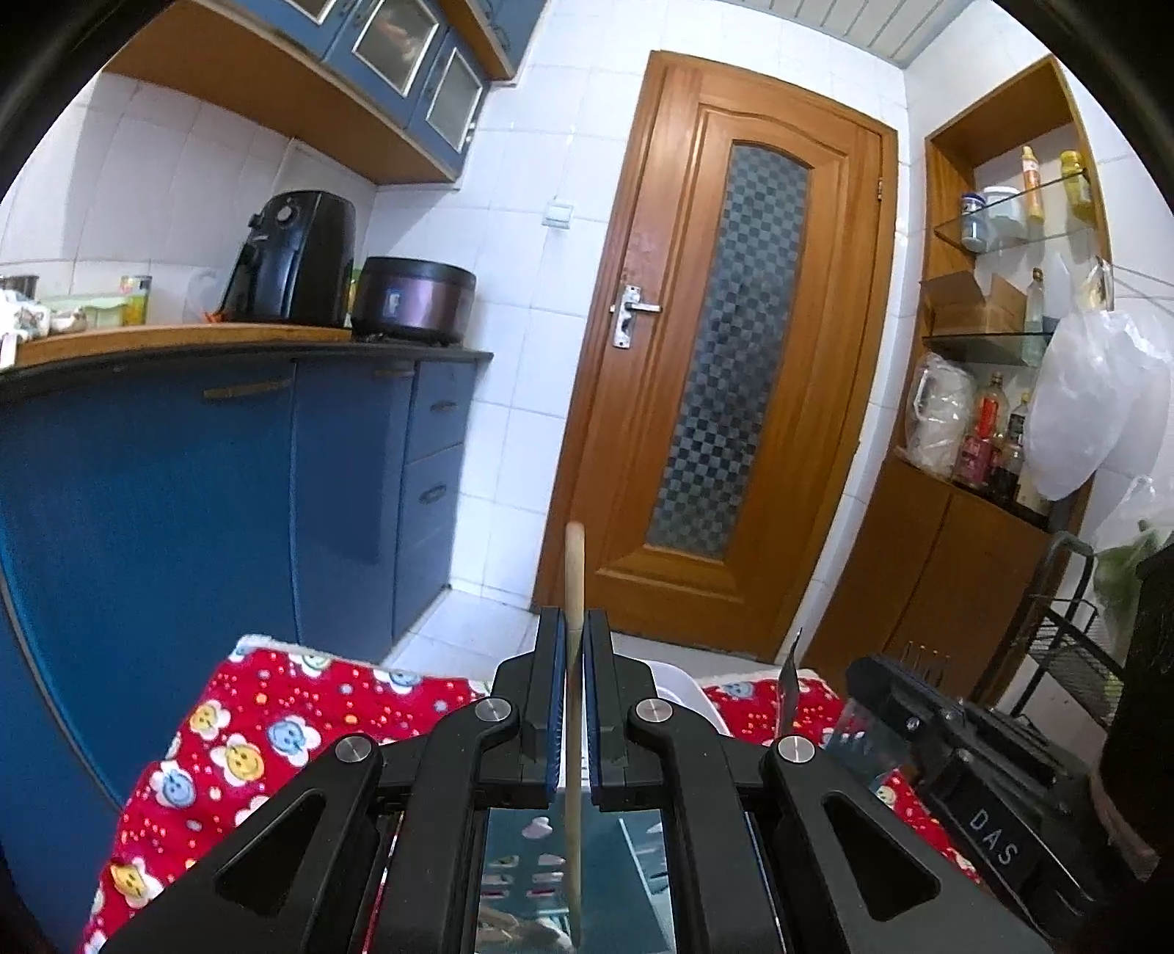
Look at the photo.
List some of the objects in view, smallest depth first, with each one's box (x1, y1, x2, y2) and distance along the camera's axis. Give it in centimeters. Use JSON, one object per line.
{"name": "black air fryer", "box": [221, 190, 355, 327], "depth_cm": 61.0}
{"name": "white plastic bag", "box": [905, 353, 974, 477], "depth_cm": 86.2}
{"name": "black air fryer", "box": [351, 257, 476, 345], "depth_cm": 95.7}
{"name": "wooden door", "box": [537, 54, 895, 658], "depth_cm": 117.8}

